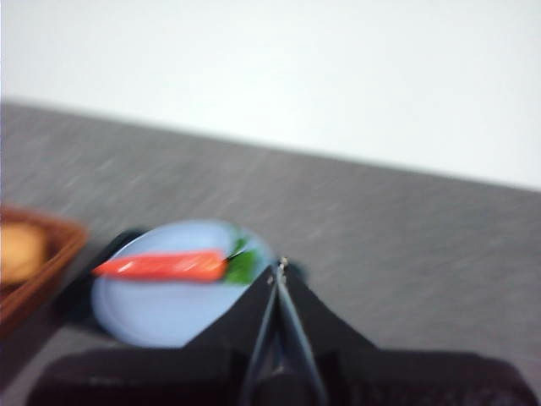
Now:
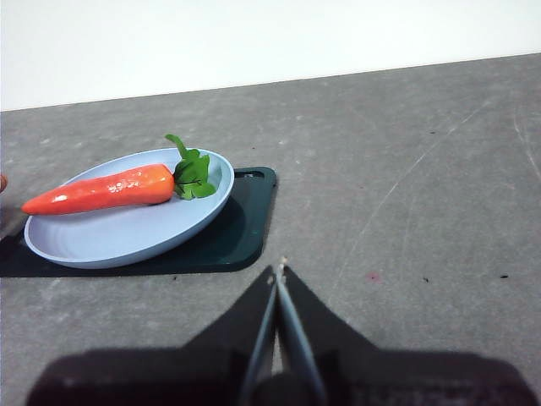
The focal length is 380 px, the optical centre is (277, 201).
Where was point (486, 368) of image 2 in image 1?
on the gripper
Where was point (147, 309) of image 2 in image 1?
hidden
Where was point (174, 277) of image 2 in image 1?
hidden
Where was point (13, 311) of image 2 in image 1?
hidden
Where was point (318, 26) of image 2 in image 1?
[366, 119]
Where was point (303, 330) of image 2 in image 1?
on the gripper
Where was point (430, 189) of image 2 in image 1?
[435, 330]
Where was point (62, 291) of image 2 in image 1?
hidden
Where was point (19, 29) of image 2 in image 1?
[98, 49]
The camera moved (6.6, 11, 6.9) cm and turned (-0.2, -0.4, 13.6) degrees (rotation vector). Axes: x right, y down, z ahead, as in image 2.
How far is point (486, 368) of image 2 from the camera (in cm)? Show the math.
In image 1: it moves with the camera, so can't triangulate
Estimated depth ≈ 5.5 cm
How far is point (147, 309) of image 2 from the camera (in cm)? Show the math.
In image 1: hidden, so can't triangulate
Estimated depth ≈ 29.0 cm
